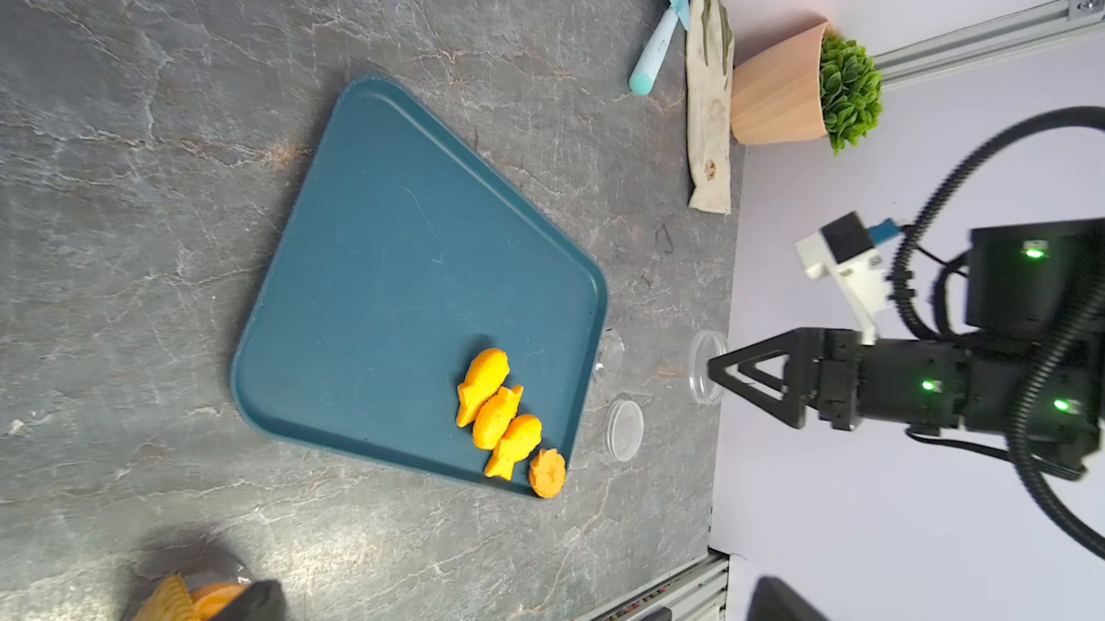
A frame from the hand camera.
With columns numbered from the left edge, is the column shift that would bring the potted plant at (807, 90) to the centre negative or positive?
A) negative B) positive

A)

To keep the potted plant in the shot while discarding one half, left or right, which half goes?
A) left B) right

A)

